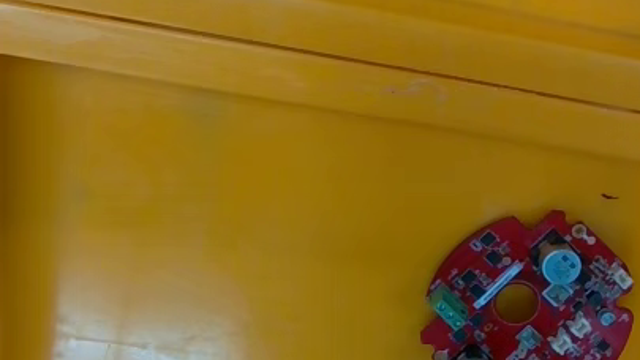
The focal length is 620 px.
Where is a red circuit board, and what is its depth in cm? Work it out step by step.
Location: (572, 337)
Edges: (486, 355), (601, 240)
Size in the image = √((601 - 486)² + (355 - 240)²) = 163 px
True size ≈ 7.3 cm
Depth = focal length · true size / size in the image = 620 · 7.3 / 163 = 27.8 cm
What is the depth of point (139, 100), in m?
0.247
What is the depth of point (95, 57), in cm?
17.9
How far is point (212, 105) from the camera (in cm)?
24.9
